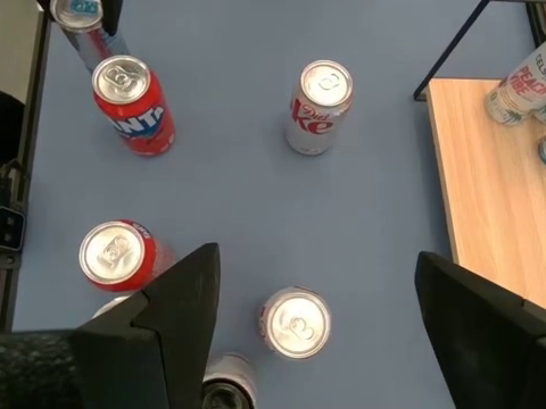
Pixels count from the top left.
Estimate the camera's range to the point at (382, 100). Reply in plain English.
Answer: About 52.7 centimeters from the camera.
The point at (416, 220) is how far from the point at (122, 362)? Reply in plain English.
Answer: Straight line: 48.0 centimeters.
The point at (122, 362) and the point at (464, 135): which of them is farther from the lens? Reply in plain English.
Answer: The point at (464, 135), it's more distant.
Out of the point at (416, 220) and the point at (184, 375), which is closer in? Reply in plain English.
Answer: That's the point at (184, 375).
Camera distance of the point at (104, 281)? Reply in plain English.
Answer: It's 32.0 centimeters away.
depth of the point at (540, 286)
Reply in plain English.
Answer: I'd say 42.0 centimeters.
